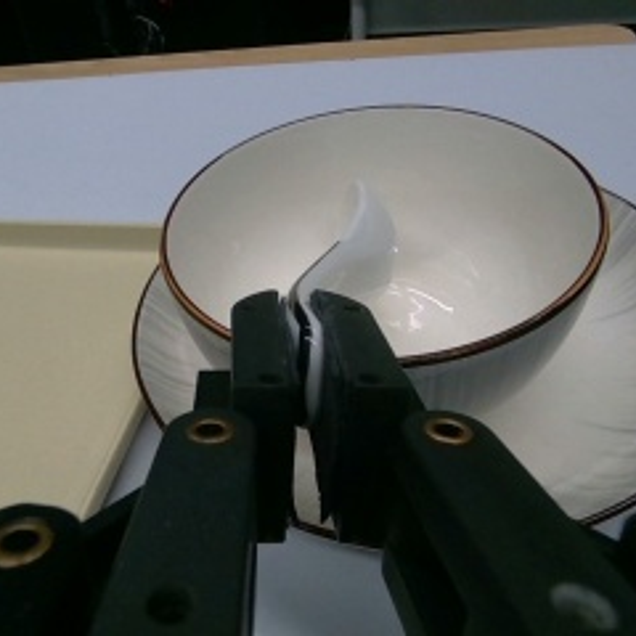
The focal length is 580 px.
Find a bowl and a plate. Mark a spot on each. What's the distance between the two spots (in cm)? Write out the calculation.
Bowl: pixel (491, 197), depth ≈ 18.1 cm
Plate: pixel (608, 425), depth ≈ 16.4 cm
Difference across the image ≈ 7.4 cm
Depth difference = 18.1 − 16.4 = 1.7 cm
Distance = √(difference across the image² + depth difference²) = √(7.4² + 1.7²) = 7.6 cm
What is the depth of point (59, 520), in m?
0.061
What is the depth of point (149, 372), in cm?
18.3
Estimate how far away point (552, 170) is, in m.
0.160
